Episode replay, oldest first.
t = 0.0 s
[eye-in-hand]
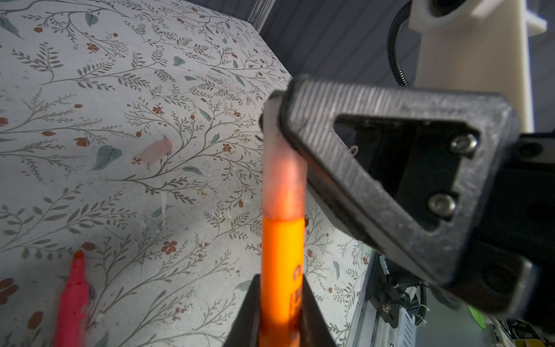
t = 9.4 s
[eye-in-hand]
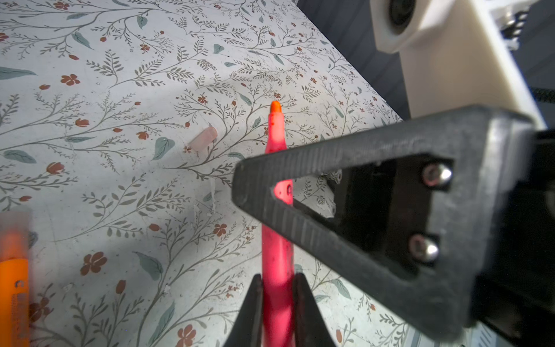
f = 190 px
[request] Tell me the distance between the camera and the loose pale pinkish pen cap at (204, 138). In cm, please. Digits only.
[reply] 24.5
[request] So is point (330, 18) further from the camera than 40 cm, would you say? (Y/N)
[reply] Y.
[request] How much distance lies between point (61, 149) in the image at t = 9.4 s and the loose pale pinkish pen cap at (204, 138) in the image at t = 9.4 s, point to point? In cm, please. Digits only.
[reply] 13.1
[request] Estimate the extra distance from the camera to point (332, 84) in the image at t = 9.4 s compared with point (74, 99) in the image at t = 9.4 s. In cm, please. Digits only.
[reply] 25.2
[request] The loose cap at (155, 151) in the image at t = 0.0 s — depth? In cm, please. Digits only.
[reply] 23.5
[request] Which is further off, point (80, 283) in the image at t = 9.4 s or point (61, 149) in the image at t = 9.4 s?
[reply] point (61, 149) in the image at t = 9.4 s
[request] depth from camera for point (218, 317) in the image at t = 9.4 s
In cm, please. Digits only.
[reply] 17.7
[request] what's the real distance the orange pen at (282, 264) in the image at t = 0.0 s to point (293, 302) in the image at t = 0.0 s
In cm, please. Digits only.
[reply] 1.3
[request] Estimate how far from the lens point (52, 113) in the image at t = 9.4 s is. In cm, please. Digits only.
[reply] 19.9
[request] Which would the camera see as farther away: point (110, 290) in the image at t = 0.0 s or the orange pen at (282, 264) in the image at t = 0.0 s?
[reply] point (110, 290) in the image at t = 0.0 s
